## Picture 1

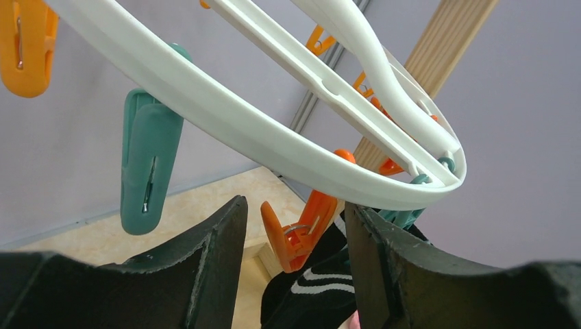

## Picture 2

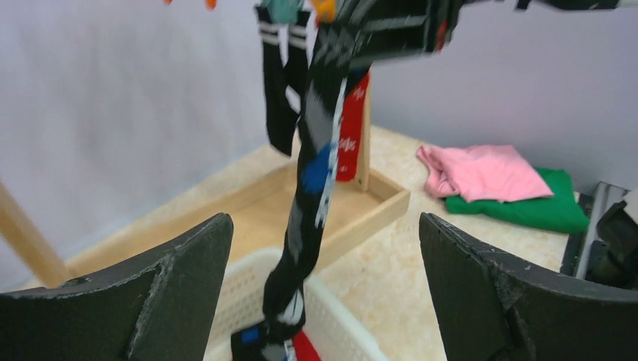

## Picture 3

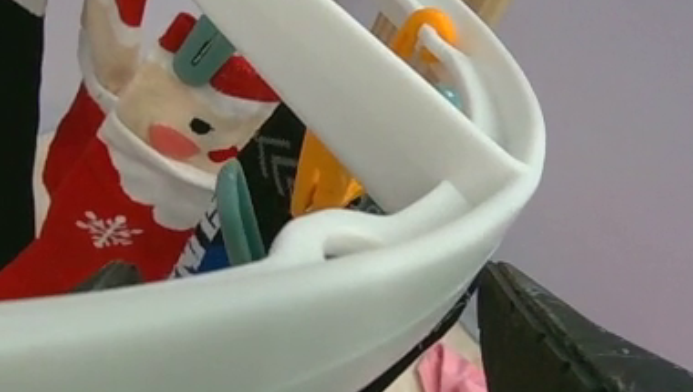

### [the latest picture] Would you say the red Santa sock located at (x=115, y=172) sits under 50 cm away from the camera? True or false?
true

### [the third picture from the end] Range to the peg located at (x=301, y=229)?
14.5 cm

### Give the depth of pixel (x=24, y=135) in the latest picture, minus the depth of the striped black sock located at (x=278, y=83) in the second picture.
-20.7 cm

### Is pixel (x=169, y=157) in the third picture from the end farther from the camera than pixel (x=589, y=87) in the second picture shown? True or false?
false

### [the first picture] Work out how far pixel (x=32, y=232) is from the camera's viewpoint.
46.0 cm

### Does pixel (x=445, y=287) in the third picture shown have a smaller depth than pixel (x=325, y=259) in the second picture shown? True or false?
true

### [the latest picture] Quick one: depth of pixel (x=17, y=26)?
33.2 cm

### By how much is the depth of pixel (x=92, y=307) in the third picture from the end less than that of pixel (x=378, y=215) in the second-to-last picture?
54.9 cm

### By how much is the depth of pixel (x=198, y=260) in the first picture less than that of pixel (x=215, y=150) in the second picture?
71.3 cm

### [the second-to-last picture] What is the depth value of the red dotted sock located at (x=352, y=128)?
46.9 cm

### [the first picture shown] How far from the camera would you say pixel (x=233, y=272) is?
11.5 cm

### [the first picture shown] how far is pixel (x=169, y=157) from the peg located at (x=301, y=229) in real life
6.9 cm

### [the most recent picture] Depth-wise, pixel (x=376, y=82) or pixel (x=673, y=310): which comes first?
pixel (x=376, y=82)

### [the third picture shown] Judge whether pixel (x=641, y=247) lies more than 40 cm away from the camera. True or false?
true

